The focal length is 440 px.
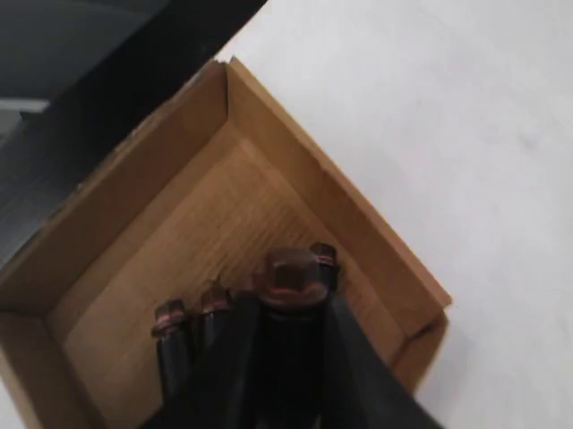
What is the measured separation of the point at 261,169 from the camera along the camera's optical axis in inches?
8.95

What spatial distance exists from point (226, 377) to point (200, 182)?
0.520 feet

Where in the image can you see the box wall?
[359,234]

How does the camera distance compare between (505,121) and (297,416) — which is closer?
(297,416)

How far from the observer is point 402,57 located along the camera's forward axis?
0.250 metres

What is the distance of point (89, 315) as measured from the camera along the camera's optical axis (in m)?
0.203

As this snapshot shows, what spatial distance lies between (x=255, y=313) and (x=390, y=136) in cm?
16.2

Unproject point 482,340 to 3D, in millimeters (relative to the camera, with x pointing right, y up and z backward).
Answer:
(88, -66, -202)

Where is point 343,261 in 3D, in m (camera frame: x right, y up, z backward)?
(0.027, -0.032, -0.213)

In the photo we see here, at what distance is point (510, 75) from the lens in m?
0.250

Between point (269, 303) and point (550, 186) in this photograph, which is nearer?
point (269, 303)

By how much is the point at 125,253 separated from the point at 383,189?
5.16 inches

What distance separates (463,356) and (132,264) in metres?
0.157

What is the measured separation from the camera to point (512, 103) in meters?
0.244

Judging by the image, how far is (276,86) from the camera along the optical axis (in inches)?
9.49

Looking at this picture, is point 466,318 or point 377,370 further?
point 466,318

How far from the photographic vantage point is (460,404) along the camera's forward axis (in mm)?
191

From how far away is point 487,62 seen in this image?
0.252 meters
